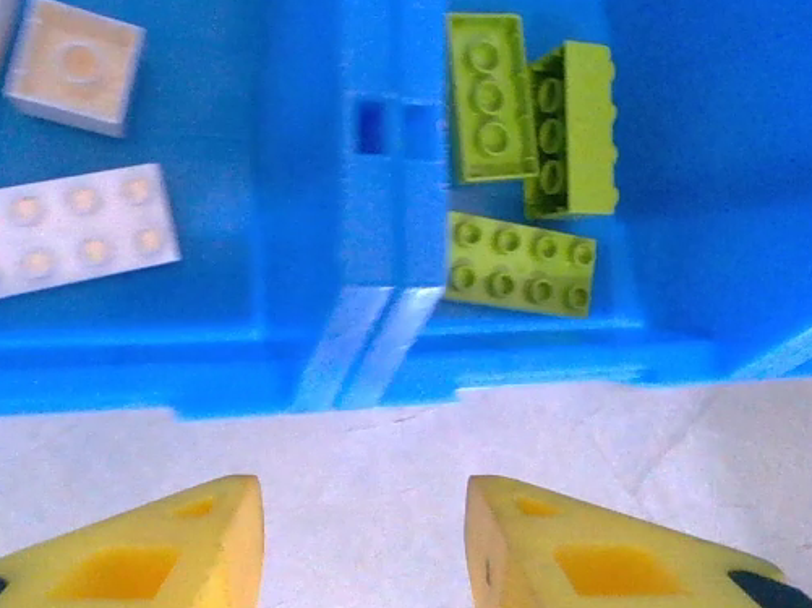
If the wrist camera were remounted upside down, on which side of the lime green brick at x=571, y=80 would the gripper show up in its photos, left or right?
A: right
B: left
A
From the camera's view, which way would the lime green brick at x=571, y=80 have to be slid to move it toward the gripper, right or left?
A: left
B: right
A
